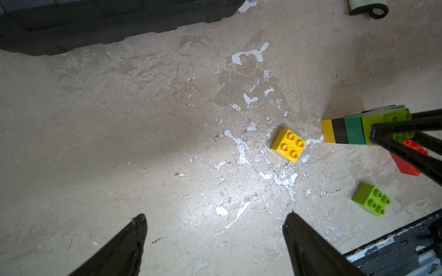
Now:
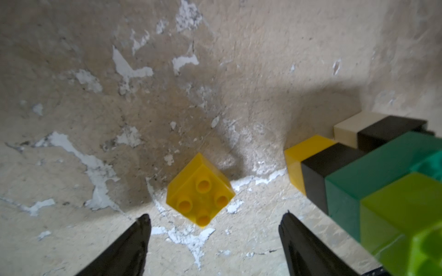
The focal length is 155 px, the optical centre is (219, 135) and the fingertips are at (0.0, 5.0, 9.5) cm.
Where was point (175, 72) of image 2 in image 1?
[265, 96]
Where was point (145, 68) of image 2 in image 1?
[254, 97]
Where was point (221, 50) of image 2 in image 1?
[282, 83]
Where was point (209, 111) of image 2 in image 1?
[282, 109]
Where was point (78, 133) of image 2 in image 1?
[233, 129]
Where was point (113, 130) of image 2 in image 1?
[245, 125]
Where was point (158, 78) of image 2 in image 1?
[259, 100]
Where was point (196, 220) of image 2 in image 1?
[292, 156]
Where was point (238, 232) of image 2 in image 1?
[312, 176]
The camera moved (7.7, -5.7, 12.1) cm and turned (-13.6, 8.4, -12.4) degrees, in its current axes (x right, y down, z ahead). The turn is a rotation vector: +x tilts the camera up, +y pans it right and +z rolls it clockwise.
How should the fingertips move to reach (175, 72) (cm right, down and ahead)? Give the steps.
Match in image 1: (265, 96)
Lens distortion: small
With the camera's turn undone = (265, 96) rotated by (13.6, -8.4, 12.4) degrees = (256, 66)
Shift in x = 256 - 175 = 81 px
Pixels from centre = 256 - 219 = 37 px
Depth = (focal length * move right - pixels from centre * move ahead) / shift = (155 * 7.7 - 37 * 12.1) / 81 = (1193.5 - 447.7) / 81 = 745.8 / 81 = 9.2 cm
Right of the camera ≈ -2.6 cm
Down from the camera ≈ -3.5 cm
Offset = (right, down, depth) - fingertips = (-2.6, -3.5, 9.2) - (0.0, 5.0, 9.5) = (-2.6, -8.5, -0.3) cm
If I closed now, would that point be between the fingertips? no
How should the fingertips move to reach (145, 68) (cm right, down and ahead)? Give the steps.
Match in image 1: (254, 97)
Lens distortion: small
With the camera's turn undone = (254, 97) rotated by (13.6, -8.4, 12.4) degrees = (245, 63)
Shift in x = 245 - 145 = 100 px
Pixels from centre = 245 - 219 = 26 px
Depth = (focal length * move right - pixels from centre * move ahead) / shift = (155 * 7.7 - 26 * 12.1) / 100 = (1193.5 - 314.6) / 100 = 878.9 / 100 = 8.8 cm
Right of the camera ≈ -4.2 cm
Down from the camera ≈ -3.6 cm
Offset = (right, down, depth) - fingertips = (-4.2, -3.6, 8.8) - (0.0, 5.0, 9.5) = (-4.2, -8.6, -0.7) cm
If I closed now, would that point be between the fingertips? no
